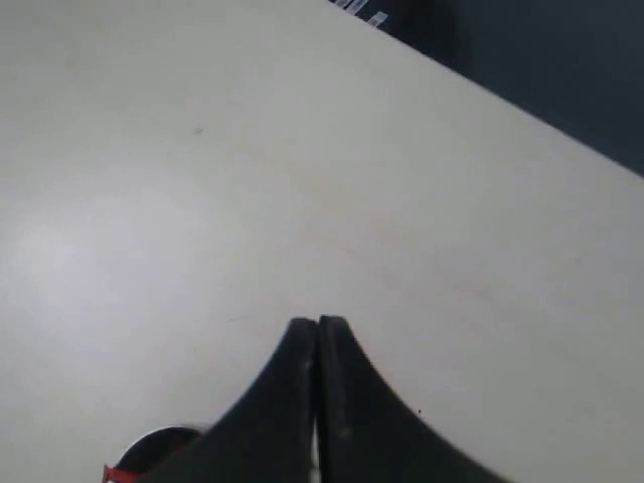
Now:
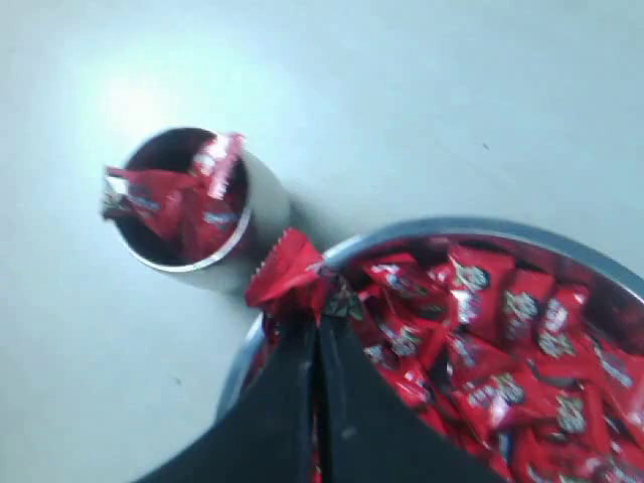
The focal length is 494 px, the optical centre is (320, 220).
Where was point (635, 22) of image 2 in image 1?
[522, 310]
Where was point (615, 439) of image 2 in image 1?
out of view
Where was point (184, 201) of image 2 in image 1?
out of view
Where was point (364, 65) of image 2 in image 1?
hidden
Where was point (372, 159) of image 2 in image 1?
hidden
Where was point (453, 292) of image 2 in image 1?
out of view
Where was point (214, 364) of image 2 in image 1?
out of view
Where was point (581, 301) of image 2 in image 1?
out of view
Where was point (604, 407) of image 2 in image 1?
out of view
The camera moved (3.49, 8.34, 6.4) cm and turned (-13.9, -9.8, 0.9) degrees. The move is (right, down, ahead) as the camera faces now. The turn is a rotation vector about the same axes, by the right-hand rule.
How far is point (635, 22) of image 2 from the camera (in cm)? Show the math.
In image 1: (522, 310)
Lens distortion: small
With the camera's turn undone = (522, 310) rotated by (13.9, 9.8, -0.9) degrees = (626, 187)
Parallax in y = 187 - 22 = 165 px
Pixels from centre = 187 - 220 = -33 px
Depth = (focal length * move down - pixels from centre * move ahead) / parallax = (494 * 8.34 - (-33) * 6.4) / 165 = (4119.96 - (-211.2)) / 165 = 4331.16 / 165 = 26.2 cm
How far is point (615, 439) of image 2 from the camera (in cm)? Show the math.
In image 1: out of view, so can't triangulate
Estimated depth ~ 22.4 cm
